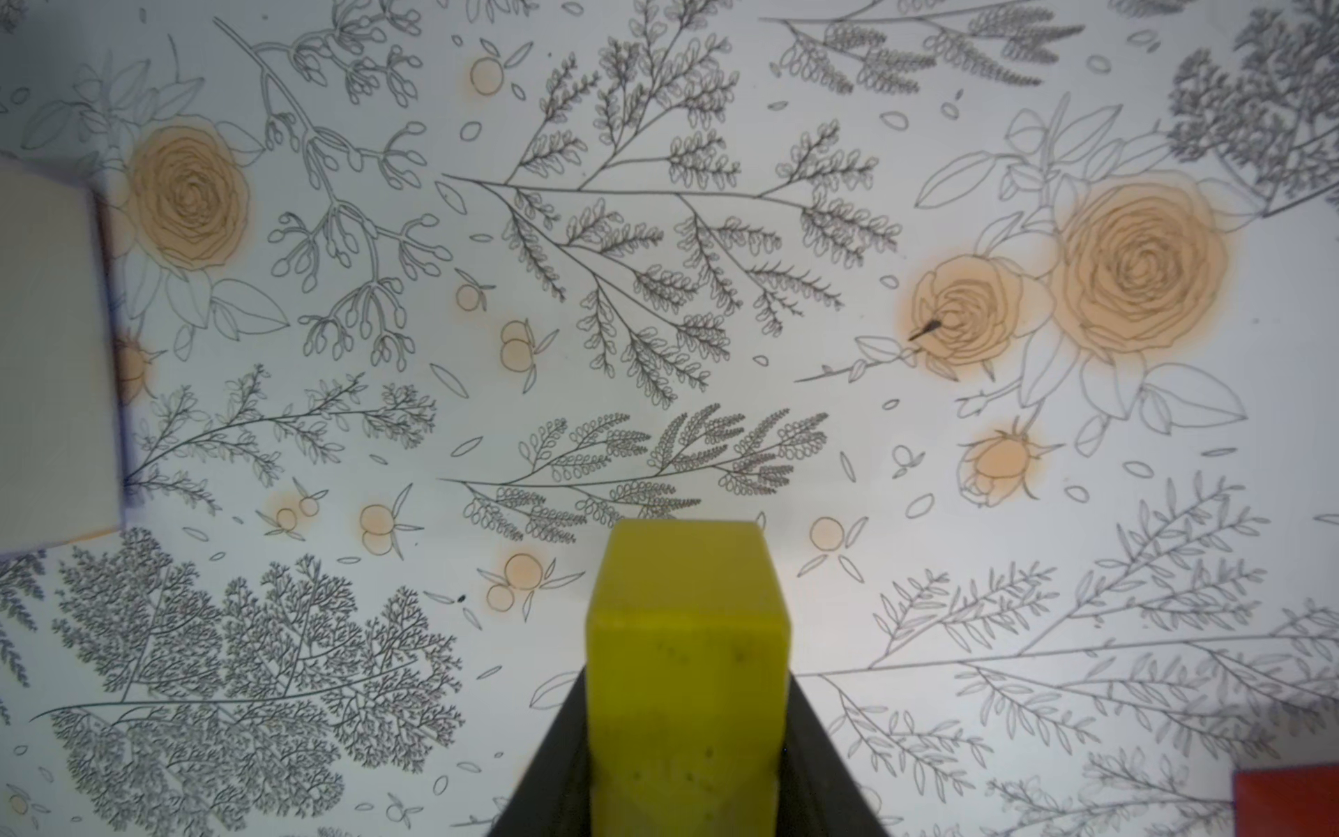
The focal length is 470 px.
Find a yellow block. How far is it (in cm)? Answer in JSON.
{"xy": [685, 620], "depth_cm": 6.8}
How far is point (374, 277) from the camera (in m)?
0.136
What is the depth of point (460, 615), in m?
0.146
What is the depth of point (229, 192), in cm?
13.8
